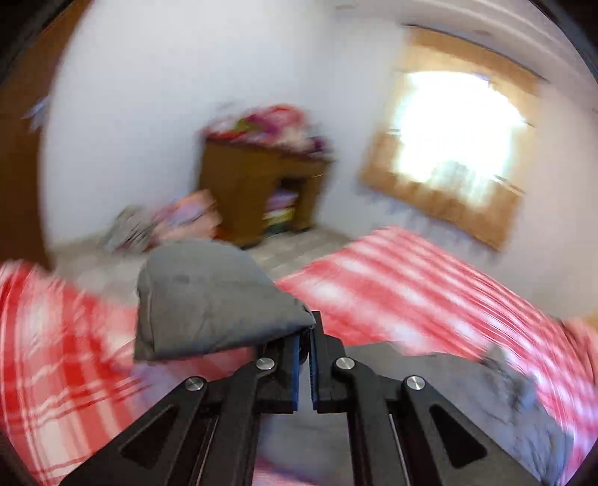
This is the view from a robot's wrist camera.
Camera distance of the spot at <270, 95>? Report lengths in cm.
175.4 cm.
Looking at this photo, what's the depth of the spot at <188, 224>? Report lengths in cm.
137.0 cm.
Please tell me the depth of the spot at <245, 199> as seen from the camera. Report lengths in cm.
147.9 cm.
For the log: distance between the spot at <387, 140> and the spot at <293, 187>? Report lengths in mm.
1008 mm.
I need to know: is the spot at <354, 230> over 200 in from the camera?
No.
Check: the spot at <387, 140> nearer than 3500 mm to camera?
Yes.
